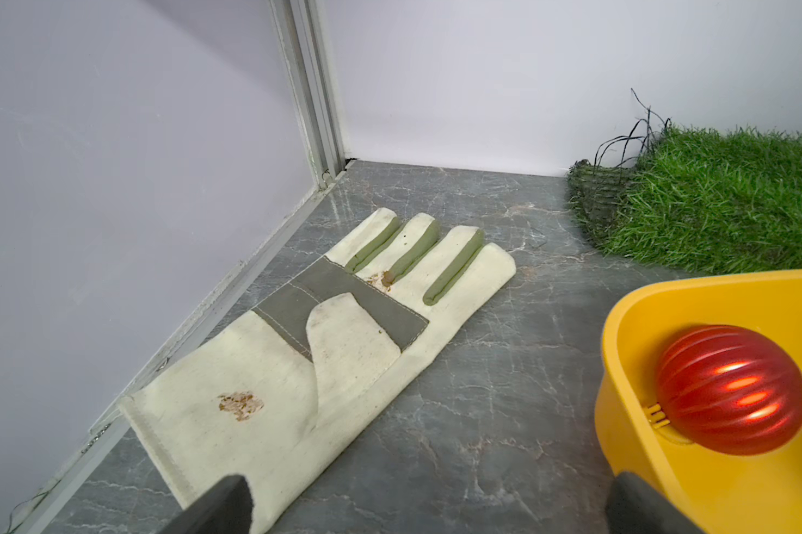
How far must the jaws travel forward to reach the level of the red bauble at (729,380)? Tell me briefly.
Still 6.7 centimetres.
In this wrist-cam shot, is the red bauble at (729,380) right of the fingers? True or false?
true
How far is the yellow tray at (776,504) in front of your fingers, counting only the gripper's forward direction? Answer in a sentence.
The yellow tray is 4.8 centimetres ahead.
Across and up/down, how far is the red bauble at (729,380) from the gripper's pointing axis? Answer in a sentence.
The gripper should go 13.9 centimetres to the right and 2.1 centimetres down.
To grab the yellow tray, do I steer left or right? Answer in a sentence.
I'm going with right.
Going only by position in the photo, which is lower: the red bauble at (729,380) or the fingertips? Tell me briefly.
In the photo, the fingertips appear lower than the red bauble at (729,380).
